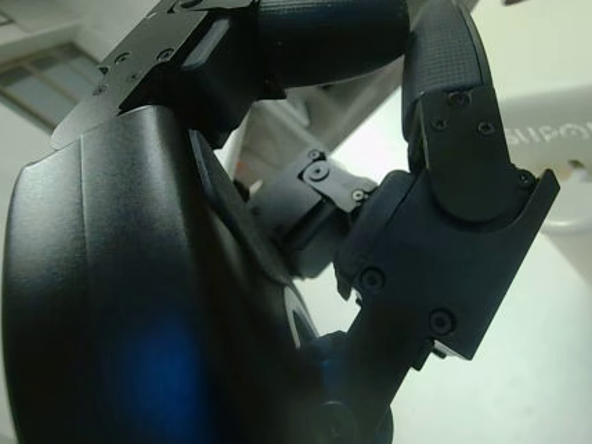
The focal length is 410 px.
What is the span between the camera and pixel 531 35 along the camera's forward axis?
5.48 inches

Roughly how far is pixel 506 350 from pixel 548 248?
7.7cm

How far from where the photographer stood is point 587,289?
0.24 meters

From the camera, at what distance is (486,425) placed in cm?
24.5

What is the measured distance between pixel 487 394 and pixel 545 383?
1.46 inches

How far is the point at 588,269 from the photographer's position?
0.19 meters

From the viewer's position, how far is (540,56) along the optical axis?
130 mm

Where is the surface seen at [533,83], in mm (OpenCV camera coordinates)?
(75, -44, 126)

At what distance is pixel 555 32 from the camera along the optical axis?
130 millimetres

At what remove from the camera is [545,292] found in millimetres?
259

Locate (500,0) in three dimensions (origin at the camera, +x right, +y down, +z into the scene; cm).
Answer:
(9.0, -9.8, 17.5)

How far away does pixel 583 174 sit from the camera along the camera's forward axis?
0.13m

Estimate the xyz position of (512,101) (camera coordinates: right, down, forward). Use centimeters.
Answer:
(7.1, -4.0, 13.1)

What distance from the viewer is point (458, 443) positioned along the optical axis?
252 millimetres
